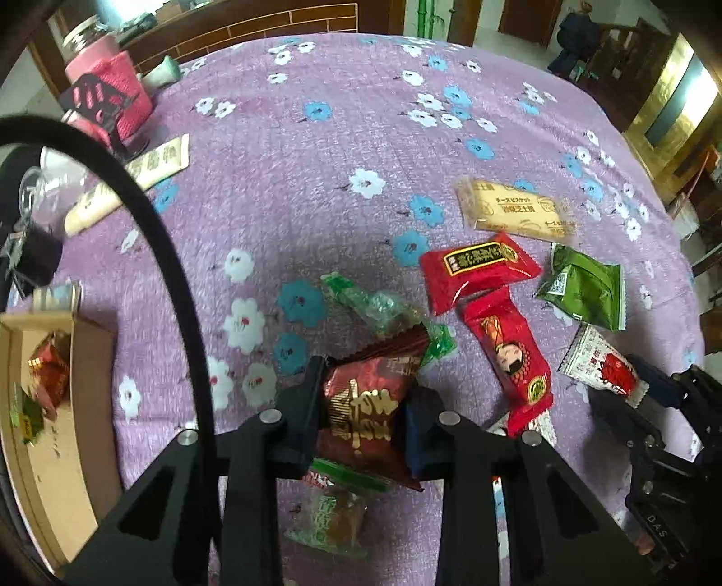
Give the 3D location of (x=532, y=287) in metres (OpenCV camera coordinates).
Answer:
(0.103, -0.005, 0.142)

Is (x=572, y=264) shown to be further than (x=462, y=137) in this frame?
No

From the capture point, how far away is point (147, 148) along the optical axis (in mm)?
192

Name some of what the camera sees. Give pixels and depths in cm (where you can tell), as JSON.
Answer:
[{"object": "pink-sleeved jar", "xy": [137, 103]}, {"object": "yellow biscuit pack", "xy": [514, 207], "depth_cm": 14.9}, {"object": "green packet", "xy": [581, 289], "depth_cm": 12.0}, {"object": "long red packet", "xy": [518, 360], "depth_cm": 11.0}, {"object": "cardboard box", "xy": [40, 450]}, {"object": "dark red snack packet", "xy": [366, 406], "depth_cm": 9.2}]

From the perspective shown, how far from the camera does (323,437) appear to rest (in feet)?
0.30

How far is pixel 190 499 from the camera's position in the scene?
4.4cm

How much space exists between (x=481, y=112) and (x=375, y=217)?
6.61 inches

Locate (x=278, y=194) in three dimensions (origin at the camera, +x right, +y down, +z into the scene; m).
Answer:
(-0.050, -0.064, 0.161)

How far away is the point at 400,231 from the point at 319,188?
0.06 m

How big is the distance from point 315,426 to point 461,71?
0.34 meters

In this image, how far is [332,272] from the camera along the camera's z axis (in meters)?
0.14

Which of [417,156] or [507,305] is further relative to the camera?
[417,156]

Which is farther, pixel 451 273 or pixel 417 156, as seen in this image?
pixel 417 156

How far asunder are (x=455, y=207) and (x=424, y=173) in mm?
33

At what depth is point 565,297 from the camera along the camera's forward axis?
126mm

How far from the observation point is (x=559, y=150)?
0.600ft

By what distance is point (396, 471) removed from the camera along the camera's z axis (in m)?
0.08

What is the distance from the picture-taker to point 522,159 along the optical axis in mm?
178
